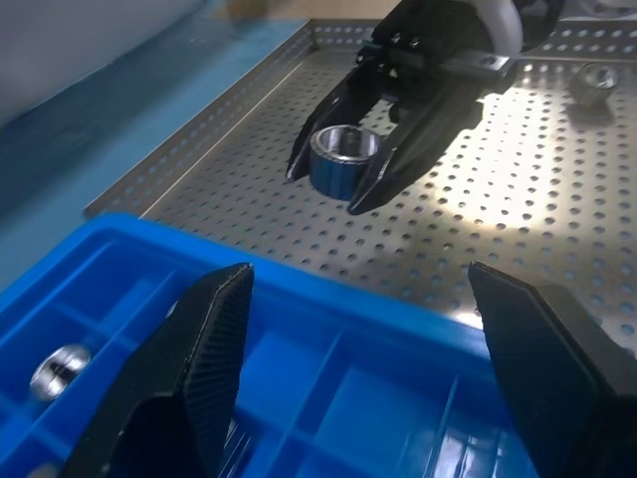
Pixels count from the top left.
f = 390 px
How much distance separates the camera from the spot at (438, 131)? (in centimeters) In camera coordinates, the spot at (438, 131) has a depth of 16.7 cm.
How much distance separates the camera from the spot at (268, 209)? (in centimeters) In camera coordinates, the spot at (268, 209) has a depth of 32.8 cm.
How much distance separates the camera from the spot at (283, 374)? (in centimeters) In camera coordinates, the spot at (283, 374) has a depth of 20.8 cm.
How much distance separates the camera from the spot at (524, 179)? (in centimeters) In camera coordinates, the spot at (524, 179) has a depth of 30.2 cm.
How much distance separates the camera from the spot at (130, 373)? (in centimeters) In camera coordinates, the spot at (130, 373) has a depth of 6.3 cm.
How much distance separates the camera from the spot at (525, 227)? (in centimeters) In camera coordinates, the spot at (525, 227) has a depth of 27.0 cm.
